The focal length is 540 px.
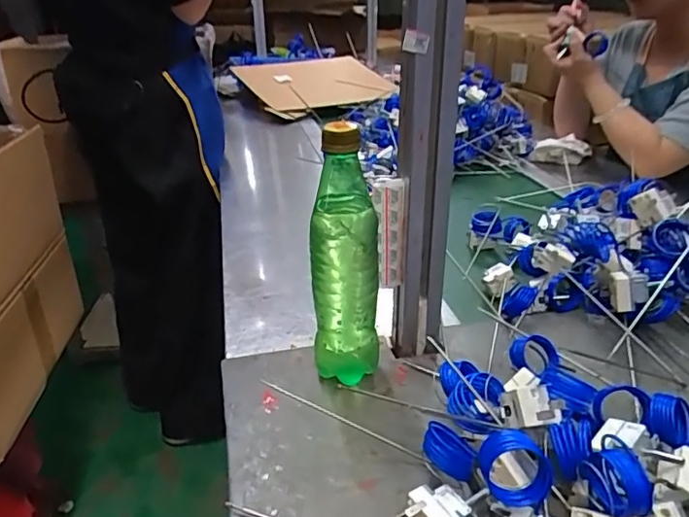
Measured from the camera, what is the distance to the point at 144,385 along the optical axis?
5.053 feet

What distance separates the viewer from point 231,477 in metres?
0.43

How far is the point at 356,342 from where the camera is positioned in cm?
49.8

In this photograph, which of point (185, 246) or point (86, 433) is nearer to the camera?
point (185, 246)

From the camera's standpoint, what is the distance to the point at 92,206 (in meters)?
1.47

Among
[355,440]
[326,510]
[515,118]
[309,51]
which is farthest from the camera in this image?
[309,51]

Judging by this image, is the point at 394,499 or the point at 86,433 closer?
the point at 394,499

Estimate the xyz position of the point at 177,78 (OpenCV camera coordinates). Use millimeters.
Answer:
(-319, -344, 1040)

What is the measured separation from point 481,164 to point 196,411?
3.212ft

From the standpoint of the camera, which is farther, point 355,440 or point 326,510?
point 355,440

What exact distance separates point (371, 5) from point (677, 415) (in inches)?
86.75

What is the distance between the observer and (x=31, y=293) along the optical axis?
89.6cm

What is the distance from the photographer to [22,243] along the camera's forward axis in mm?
934

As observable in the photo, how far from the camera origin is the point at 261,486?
42.8 cm

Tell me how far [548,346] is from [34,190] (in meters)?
0.86

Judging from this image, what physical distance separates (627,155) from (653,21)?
0.30 m

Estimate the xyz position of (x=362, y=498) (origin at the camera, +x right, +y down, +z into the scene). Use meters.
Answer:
(0.014, 0.181, 0.411)

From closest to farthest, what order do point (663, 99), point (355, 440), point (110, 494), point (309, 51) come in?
1. point (355, 440)
2. point (663, 99)
3. point (110, 494)
4. point (309, 51)

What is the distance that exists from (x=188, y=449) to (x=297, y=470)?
47.12 inches

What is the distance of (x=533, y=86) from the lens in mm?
2073

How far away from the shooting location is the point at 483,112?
3.904ft

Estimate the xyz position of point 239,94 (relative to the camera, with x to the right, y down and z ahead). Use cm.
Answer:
(-33.2, -51.8, 172.3)

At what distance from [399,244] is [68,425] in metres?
1.48
